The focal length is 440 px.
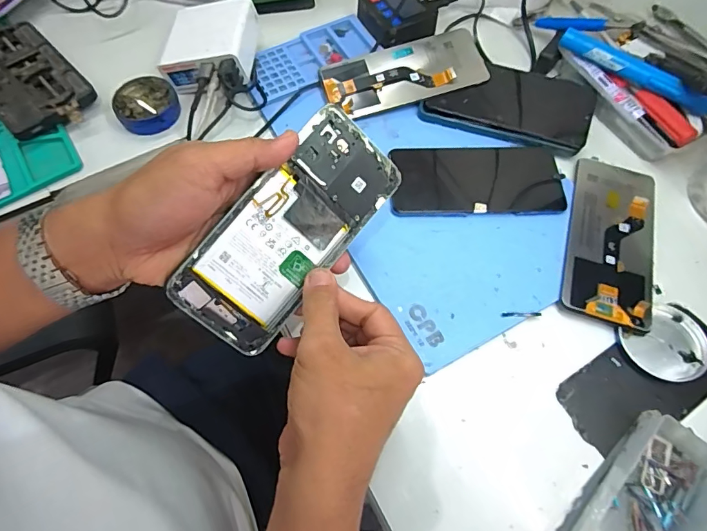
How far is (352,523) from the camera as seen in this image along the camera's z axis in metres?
0.233

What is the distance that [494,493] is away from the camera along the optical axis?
31.9cm

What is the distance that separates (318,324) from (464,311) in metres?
0.157

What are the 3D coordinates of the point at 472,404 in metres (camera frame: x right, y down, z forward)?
(0.091, 0.108, 0.344)

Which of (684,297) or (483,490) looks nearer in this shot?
(483,490)

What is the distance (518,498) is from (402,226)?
227 millimetres

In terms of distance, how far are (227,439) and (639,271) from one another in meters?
0.441

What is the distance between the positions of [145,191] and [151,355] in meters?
0.337

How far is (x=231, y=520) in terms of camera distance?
35.7 cm

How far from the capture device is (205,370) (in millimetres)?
513

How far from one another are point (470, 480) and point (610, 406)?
0.126 meters

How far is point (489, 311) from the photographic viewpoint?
1.201ft

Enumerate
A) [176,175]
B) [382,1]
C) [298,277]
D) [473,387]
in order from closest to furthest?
[176,175] → [298,277] → [473,387] → [382,1]

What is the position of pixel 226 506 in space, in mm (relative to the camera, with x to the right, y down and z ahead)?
(-106, 200, 366)

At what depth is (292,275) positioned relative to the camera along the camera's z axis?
29.8 cm

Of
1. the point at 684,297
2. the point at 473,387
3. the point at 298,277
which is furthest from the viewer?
the point at 684,297

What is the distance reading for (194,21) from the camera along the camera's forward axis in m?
0.450

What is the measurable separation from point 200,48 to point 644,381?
48.8cm

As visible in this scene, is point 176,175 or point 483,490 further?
point 483,490

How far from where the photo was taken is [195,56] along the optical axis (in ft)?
1.370

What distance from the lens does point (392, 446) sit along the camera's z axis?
32.8 centimetres

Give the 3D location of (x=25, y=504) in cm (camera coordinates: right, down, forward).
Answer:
(-18.0, 13.1, 23.8)

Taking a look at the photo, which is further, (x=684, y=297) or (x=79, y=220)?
(x=684, y=297)
